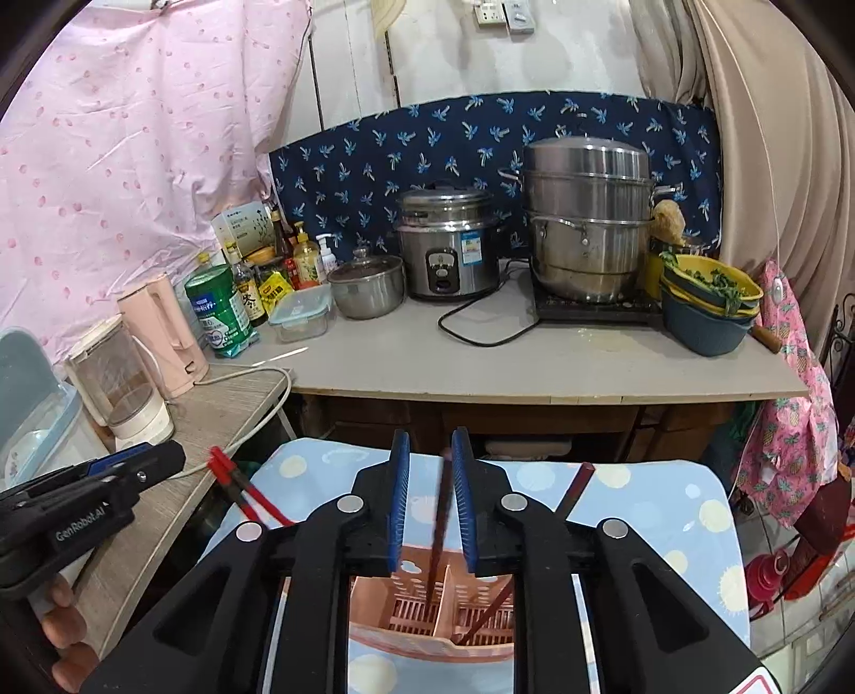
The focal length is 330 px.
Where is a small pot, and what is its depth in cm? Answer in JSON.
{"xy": [366, 285], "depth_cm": 72.5}
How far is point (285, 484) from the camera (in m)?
0.427
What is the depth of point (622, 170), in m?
0.436
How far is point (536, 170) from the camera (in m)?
0.530
